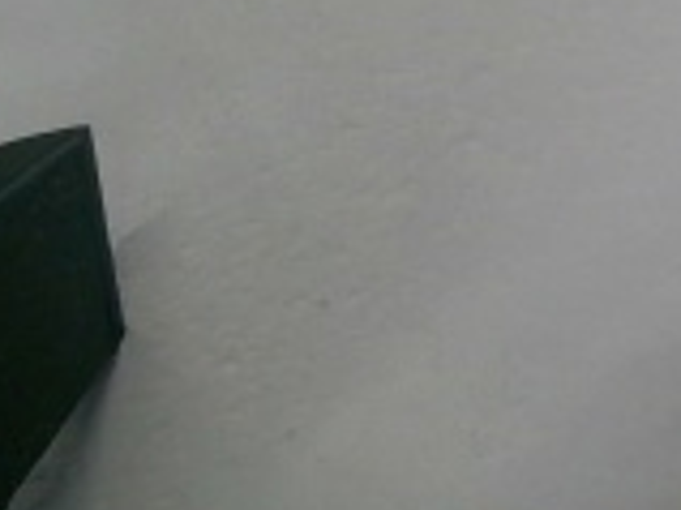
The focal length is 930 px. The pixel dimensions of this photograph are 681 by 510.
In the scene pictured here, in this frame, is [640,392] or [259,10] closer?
[640,392]

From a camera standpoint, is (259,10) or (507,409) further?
(259,10)

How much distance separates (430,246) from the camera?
0.329 ft

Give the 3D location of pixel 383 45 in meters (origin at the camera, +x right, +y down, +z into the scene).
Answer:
(0.005, -0.025, 0.110)

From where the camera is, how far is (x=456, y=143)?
104mm

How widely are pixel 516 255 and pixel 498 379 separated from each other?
0.014 metres

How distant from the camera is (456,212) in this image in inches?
3.99

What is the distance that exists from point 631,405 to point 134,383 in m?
0.050

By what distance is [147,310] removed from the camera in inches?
4.04

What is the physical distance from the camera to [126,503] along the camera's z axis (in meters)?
0.096

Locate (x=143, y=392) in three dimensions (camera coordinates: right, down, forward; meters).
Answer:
(-0.019, 0.014, 0.100)

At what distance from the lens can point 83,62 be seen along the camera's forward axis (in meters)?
0.114

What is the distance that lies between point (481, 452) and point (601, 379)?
0.014 m

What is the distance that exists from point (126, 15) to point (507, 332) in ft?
0.196

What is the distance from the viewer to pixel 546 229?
9.9 centimetres

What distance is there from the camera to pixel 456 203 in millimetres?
102

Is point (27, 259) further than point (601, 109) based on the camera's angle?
No

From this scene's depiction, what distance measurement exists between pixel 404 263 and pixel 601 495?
31 millimetres

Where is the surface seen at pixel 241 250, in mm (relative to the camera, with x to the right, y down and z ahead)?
(-10, -1, 103)

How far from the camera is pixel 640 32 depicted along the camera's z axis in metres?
0.106
